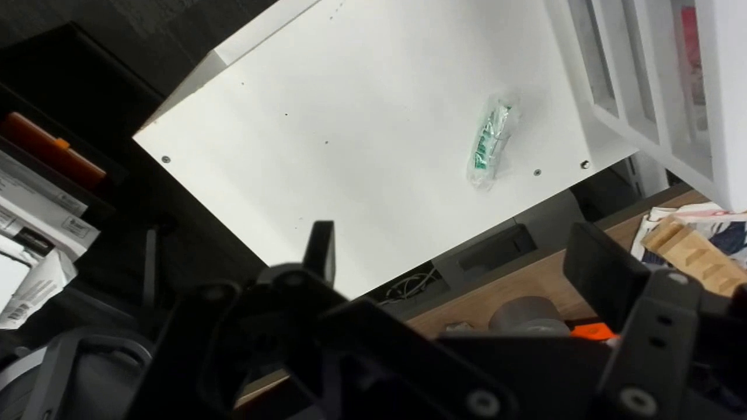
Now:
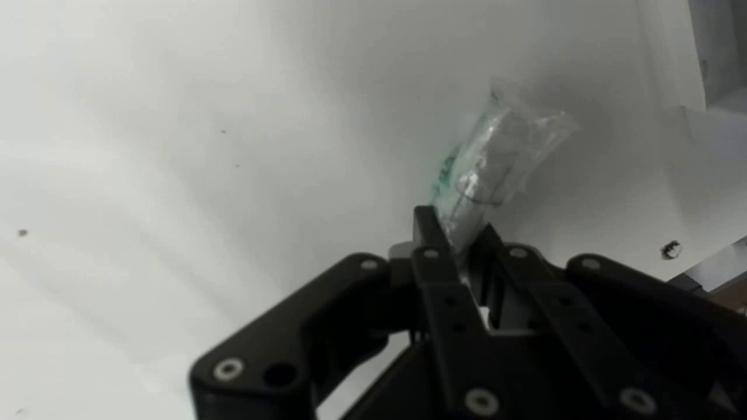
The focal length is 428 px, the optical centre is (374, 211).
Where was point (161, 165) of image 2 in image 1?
[384, 134]
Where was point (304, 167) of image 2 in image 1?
[437, 136]
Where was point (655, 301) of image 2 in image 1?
on the gripper
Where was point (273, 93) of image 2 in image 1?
[430, 108]
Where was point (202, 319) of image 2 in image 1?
[385, 197]
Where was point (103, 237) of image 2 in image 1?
[356, 161]
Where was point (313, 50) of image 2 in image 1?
[448, 93]
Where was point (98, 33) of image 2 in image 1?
[374, 87]
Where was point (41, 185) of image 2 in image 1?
[340, 140]
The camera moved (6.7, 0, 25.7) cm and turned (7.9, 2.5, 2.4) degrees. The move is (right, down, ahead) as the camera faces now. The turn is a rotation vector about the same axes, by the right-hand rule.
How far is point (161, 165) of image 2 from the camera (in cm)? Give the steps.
In image 1: (384, 134)
Lens distortion: small
With the camera's turn undone = (384, 134) rotated by (-7.9, -2.5, -2.4) degrees = (363, 194)
Disparity in x = 363 - 161 = 202 px
Pixels from centre = 363 - 374 = -11 px
Depth = (focal length × move right - pixels from centre × move ahead) / disparity = (428 × 6.7 - (-11) × 25.7) / 202 = (2867.6 - (-282.7)) / 202 = 3150.3 / 202 = 15.6 cm
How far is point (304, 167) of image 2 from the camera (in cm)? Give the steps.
In image 1: (437, 136)
Lens distortion: small
With the camera's turn undone = (437, 136) rotated by (-7.9, -2.5, -2.4) degrees = (415, 194)
Disparity in x = 415 - 304 = 111 px
Pixels from centre = 415 - 374 = 41 px
Depth = (focal length × move right - pixels from centre × move ahead) / disparity = (428 × 6.7 - 41 × 25.7) / 111 = (2867.6 - 1053.7) / 111 = 1813.9 / 111 = 16.3 cm
